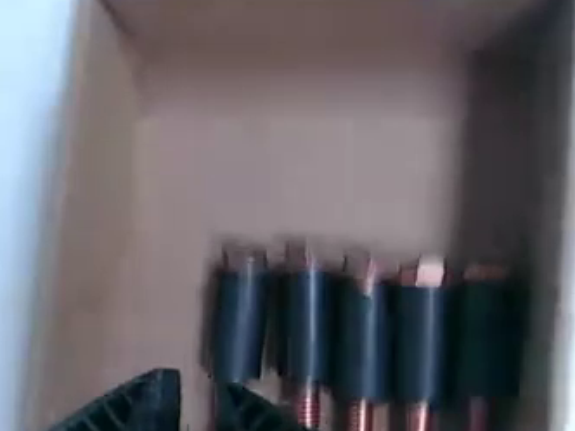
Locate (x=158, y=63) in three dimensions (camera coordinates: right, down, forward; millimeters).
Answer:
(-48, -56, 294)

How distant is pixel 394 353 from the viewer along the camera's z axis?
248mm

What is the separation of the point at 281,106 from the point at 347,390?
0.350 ft

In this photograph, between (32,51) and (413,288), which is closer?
(413,288)

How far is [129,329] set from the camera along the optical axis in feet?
0.914

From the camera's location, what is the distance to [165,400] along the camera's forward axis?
0.424ft

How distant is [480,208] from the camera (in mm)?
267

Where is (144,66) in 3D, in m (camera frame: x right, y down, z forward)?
(-0.053, -0.055, 0.294)

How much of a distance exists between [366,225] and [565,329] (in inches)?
3.36

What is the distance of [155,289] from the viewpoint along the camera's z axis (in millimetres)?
281

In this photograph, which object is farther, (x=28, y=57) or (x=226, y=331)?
(x=28, y=57)

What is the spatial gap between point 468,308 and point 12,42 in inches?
8.12

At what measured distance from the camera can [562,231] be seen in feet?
0.697

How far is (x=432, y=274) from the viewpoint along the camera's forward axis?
0.813 feet

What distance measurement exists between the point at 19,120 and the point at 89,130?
66 mm

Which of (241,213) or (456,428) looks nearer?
(456,428)

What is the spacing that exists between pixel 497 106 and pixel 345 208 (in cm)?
6.1

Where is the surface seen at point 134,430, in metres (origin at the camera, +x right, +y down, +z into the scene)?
(-0.024, 0.034, 0.118)

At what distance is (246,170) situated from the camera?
28.6 centimetres

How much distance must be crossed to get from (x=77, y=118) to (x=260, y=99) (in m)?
0.072

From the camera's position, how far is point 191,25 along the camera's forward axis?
268 mm
